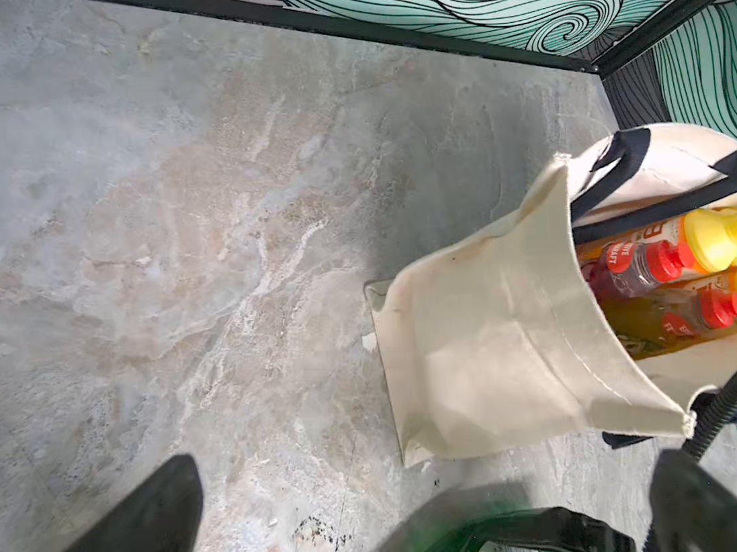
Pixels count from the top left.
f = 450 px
Q: If the goal is alignment with the red bottle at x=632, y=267, is the correct sideways move for the gripper right or left?
A: right
Q: Horizontally in the image, which side of the gripper is the red cap at x=722, y=304 on?
A: right
Q: Would advancing the gripper 50 cm along its pointing direction leave the fingertips short of the point level with the red bottle? Return a boolean.
A: False
